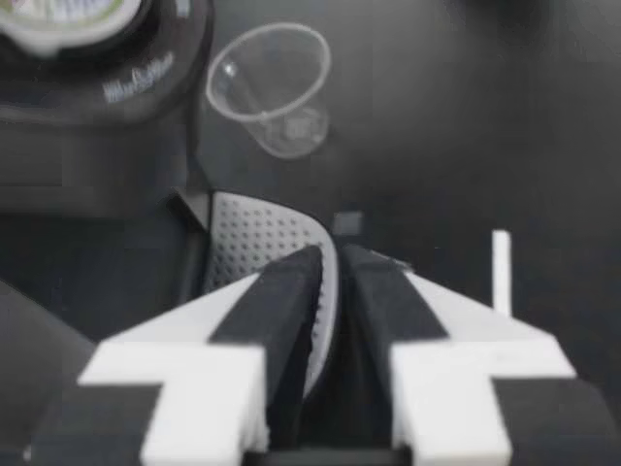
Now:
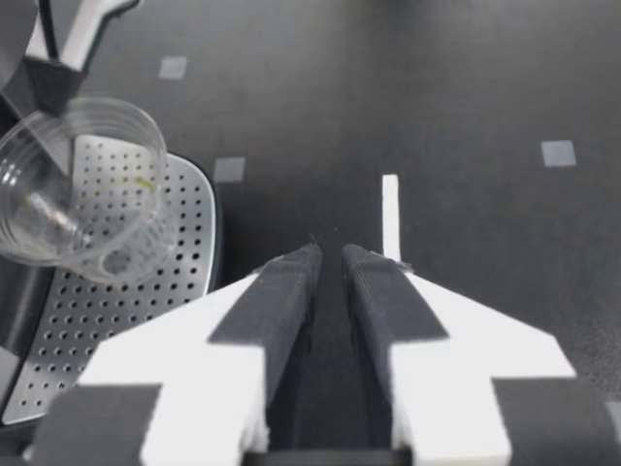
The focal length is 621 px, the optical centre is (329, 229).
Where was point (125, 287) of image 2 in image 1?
hidden
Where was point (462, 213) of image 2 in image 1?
[574, 269]
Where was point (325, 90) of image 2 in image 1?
[438, 148]
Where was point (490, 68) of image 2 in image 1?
[602, 124]
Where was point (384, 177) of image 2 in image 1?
[495, 232]
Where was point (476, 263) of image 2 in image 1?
[589, 321]
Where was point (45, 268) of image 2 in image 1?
hidden
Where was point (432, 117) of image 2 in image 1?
[543, 174]
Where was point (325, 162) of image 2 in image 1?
[438, 218]
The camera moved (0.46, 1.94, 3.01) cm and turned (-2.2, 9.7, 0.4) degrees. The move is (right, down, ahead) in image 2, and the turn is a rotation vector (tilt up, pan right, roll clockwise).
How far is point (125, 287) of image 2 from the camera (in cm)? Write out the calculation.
In image 1: hidden, so can't triangulate
Depth by eye ≈ 36.9 cm
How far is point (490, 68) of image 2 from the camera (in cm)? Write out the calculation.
In image 1: (602, 124)
Lens distortion: small
Without the rotation = (602, 124) rotated by (2.2, -9.7, -0.4) degrees = (485, 104)
Shift in y = 104 - 68 = 36 px
Pixels from centre = 104 - 229 = -125 px
Depth = (focal length · move down - pixels from centre · move ahead) / shift = (621 · 1.94 - (-125) · 3.01) / 36 = (1204.74 - (-376.25)) / 36 = 1580.99 / 36 = 43.9 cm
